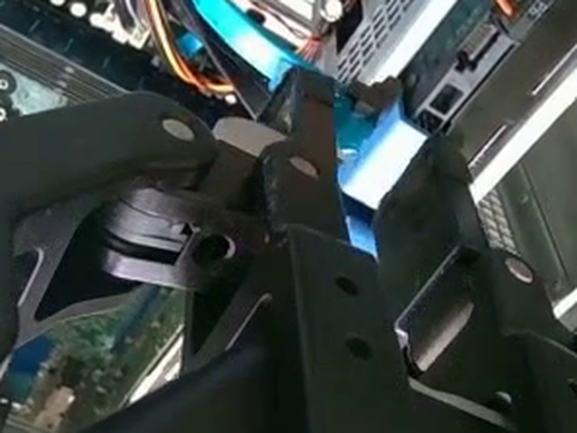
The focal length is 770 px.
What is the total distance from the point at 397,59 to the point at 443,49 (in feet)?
0.04

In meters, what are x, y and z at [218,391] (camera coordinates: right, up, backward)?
(-0.007, -0.017, -0.077)

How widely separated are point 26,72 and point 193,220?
256 millimetres

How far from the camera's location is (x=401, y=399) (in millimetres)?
77

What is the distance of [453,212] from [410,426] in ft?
0.21

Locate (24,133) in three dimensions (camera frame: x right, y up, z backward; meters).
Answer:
(-0.032, 0.010, -0.093)

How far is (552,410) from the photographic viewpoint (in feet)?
0.28

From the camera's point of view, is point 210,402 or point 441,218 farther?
point 441,218

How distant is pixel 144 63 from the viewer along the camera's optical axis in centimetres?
32.7

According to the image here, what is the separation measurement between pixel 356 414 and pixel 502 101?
5.52 inches

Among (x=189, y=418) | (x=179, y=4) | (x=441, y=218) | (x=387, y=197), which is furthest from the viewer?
(x=179, y=4)

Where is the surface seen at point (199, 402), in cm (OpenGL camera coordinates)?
(-0.8, -1.8, -7.5)

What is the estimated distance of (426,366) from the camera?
0.393ft

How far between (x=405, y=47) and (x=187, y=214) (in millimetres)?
108

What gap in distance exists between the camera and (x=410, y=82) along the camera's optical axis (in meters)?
0.21

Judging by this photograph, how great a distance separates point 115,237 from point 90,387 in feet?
1.22

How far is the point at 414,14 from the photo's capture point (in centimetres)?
19.6

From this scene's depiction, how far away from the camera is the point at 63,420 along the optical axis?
0.44 m

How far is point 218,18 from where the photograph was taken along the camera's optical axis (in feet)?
0.54

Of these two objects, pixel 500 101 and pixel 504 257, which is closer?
pixel 504 257

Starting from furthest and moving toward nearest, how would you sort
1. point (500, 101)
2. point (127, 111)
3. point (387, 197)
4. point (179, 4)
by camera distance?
point (179, 4), point (500, 101), point (387, 197), point (127, 111)

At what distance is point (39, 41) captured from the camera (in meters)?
0.30
